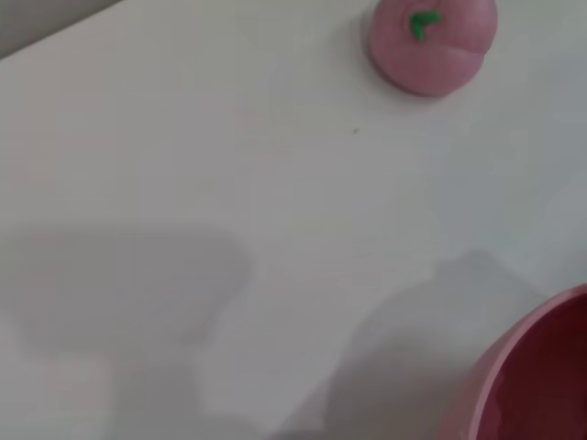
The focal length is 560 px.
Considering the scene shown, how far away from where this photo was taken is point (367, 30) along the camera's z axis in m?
0.32

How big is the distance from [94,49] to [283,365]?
0.18 metres

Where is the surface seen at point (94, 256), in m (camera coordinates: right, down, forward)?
(-0.080, 0.014, 0.235)

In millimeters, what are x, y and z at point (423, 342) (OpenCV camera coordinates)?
(59, 52, 244)

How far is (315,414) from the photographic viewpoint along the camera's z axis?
222mm

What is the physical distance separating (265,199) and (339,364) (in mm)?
82

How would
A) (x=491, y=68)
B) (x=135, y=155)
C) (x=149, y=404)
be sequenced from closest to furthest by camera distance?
(x=149, y=404) < (x=135, y=155) < (x=491, y=68)

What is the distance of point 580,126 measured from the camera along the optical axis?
0.32 m

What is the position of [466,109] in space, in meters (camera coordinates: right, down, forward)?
(0.098, -0.062, 0.307)

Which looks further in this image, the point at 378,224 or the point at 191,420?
the point at 378,224

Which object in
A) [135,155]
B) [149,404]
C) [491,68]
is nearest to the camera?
[149,404]

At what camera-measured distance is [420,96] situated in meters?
0.30

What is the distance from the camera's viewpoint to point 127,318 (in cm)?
22.6

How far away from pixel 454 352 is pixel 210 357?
105 mm

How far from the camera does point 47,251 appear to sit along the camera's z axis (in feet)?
0.76

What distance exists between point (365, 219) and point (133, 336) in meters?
0.12

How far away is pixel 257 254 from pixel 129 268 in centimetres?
5.4

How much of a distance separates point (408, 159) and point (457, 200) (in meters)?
0.03

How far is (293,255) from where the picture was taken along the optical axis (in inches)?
9.86

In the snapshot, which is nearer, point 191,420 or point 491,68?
point 191,420

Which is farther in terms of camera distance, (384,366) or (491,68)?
(491,68)

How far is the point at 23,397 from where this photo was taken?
207 mm

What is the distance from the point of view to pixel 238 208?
25.6 cm
